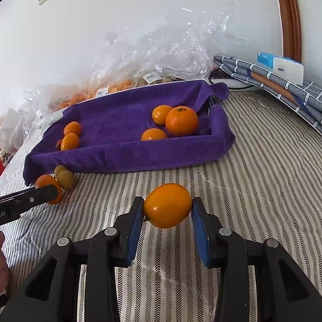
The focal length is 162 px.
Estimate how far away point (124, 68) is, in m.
0.42
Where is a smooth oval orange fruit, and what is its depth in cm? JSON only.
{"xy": [168, 205], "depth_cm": 10.4}
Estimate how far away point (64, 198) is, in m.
0.18
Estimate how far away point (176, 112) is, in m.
0.20
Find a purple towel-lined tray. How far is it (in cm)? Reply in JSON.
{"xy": [123, 154], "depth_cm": 18.2}
